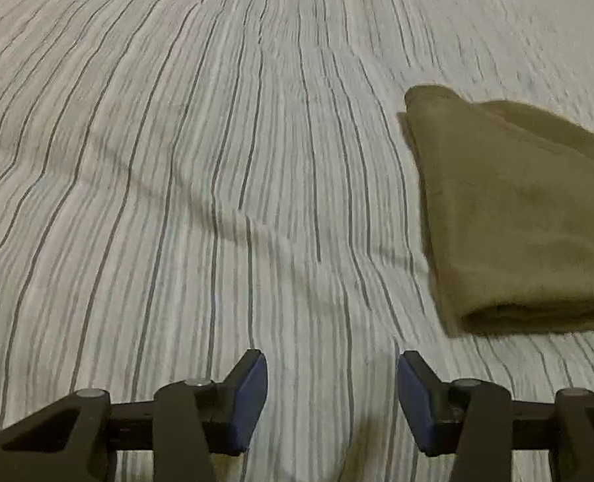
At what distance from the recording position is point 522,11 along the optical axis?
72.7 centimetres

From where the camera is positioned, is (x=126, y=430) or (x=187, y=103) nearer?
(x=126, y=430)

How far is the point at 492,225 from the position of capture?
26.2cm

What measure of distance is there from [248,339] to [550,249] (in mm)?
184

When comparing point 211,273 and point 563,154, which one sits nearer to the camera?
point 211,273

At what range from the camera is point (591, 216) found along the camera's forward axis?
0.957ft

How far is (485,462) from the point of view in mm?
66

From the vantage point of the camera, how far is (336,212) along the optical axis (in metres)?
0.261

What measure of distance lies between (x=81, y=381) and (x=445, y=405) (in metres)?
0.132

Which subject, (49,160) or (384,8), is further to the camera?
(384,8)

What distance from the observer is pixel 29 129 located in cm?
24.3

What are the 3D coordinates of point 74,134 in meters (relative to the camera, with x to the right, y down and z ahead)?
(-0.125, -0.059, 0.249)

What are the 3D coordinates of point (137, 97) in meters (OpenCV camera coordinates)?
(-0.100, -0.088, 0.281)

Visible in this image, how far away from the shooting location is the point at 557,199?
0.290 m

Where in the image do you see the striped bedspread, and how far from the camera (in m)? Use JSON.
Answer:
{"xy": [111, 149], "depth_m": 0.249}

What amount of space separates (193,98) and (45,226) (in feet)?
0.434

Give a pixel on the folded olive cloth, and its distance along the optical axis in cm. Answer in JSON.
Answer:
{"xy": [560, 230], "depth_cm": 27.6}

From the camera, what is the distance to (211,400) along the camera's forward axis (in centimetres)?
9.9

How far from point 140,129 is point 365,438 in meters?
0.201
